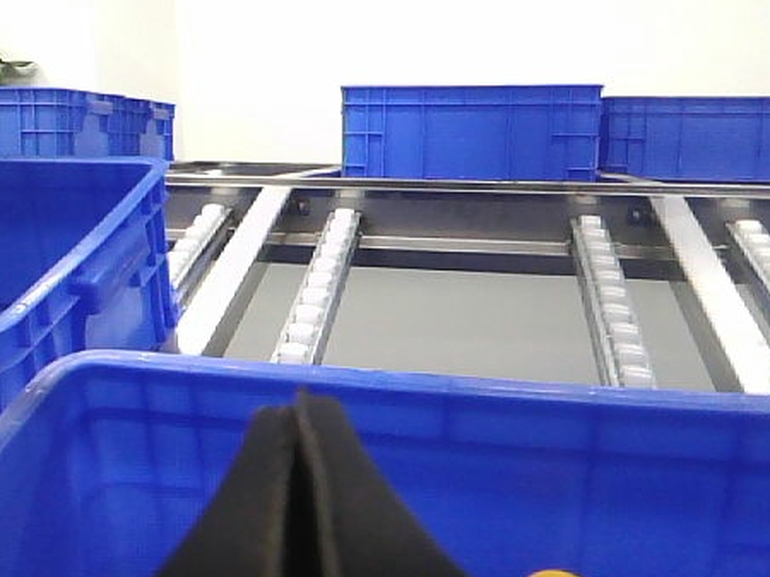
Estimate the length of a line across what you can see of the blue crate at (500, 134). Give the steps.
Physical size ~ 42.3 cm
Edges: (344, 132), (598, 132)
Size in pixels = 598 - 344 = 254 px
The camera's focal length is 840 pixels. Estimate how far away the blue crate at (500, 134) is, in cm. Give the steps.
Depth = focal length * physical size / size in pixels = 840 * 42.3 / 254 = 139.9 cm
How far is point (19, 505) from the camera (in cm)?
41.3
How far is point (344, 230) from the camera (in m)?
1.051
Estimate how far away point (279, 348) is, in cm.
79.5
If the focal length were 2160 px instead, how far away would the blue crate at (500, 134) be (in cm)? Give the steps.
Depth = focal length * physical size / size in pixels = 2160 * 42.3 / 254 = 359.7 cm
